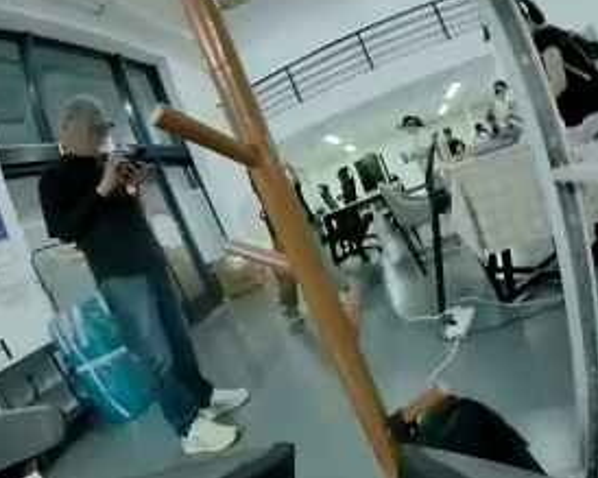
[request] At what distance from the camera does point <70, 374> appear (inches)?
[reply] The depth is 92.2 inches.
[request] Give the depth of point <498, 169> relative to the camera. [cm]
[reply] Its depth is about 121.2 centimeters.
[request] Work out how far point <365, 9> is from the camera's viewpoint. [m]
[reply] The camera is 5.381 meters from point <365, 9>.
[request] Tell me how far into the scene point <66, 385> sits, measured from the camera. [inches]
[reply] Its depth is about 93.7 inches.
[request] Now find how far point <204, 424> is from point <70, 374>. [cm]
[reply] The distance is about 178.8 centimeters.
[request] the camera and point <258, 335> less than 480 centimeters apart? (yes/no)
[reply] yes
